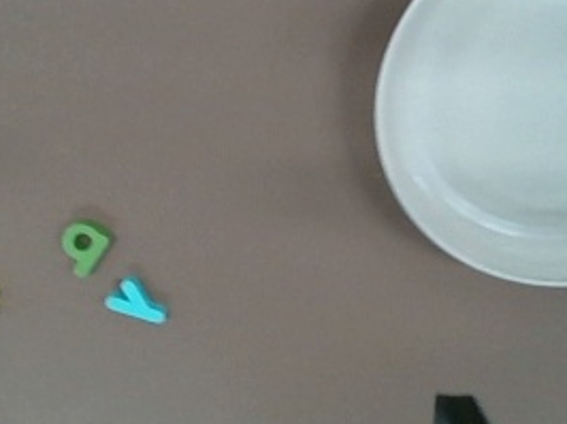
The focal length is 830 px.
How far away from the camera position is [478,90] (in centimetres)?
42.4

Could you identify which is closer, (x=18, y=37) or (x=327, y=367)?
(x=18, y=37)

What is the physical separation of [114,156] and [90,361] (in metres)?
0.138

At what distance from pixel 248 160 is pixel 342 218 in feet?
0.203

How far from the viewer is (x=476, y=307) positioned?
0.486 m

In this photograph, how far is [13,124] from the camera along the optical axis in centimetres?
45.3

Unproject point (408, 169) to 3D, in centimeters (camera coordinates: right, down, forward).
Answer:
(6.5, -2.3, 43.4)

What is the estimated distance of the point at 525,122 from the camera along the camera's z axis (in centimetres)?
43.1

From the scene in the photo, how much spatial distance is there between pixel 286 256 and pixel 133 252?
89 millimetres

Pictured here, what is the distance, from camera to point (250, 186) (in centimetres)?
46.1

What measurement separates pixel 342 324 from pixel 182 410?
0.386 ft

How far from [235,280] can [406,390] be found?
0.124 m

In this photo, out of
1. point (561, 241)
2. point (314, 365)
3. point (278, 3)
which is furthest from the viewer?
point (314, 365)

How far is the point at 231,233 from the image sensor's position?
18.68 inches

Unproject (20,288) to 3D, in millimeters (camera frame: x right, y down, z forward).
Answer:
(-158, 46, 499)

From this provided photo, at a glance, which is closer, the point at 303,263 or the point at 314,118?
the point at 314,118

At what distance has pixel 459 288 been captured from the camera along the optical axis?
0.482 meters

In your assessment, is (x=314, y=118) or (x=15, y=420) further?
(x=15, y=420)

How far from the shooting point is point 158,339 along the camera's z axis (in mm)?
509

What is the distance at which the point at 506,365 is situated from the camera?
502 millimetres

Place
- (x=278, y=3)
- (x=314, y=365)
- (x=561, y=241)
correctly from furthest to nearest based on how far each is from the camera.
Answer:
(x=314, y=365)
(x=561, y=241)
(x=278, y=3)

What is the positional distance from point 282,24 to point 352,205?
0.109 meters

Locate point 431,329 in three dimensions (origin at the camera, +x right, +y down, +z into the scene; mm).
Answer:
(86, 67, 494)
